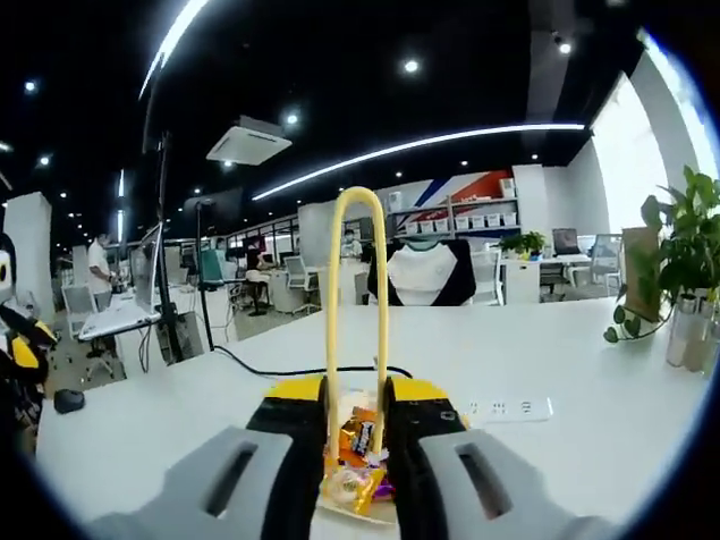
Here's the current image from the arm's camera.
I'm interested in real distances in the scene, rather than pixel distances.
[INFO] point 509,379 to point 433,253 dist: 73 centimetres
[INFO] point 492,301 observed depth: 194 centimetres
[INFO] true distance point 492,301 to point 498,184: 328 centimetres
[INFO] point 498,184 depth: 400 centimetres
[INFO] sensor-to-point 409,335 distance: 61 centimetres
